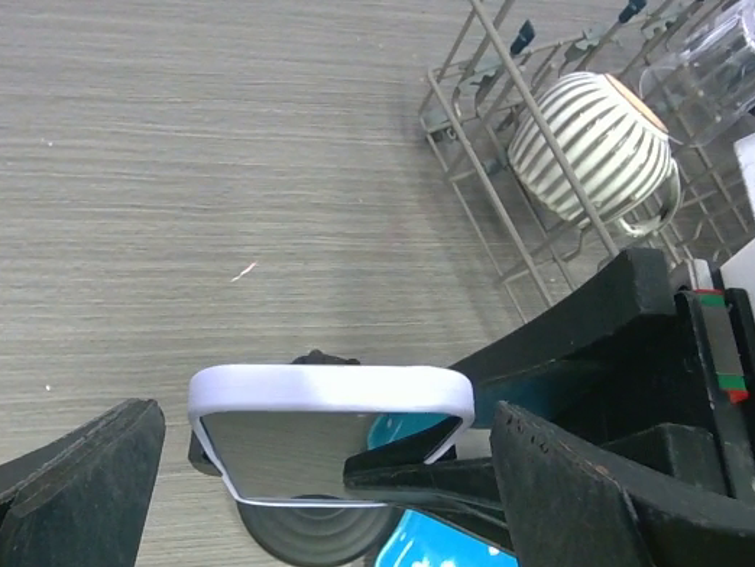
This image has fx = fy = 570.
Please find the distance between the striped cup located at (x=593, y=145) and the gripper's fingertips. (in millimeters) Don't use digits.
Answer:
Three hundred sixteen millimetres.
